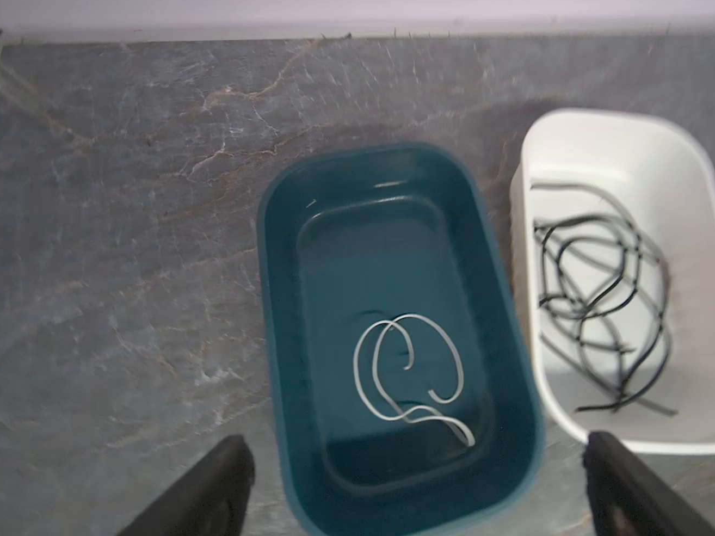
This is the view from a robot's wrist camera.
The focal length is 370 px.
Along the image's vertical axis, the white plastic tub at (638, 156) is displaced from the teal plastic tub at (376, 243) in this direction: up.
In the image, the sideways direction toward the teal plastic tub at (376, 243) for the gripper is left.
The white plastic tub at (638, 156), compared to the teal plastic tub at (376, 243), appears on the right side in the image.
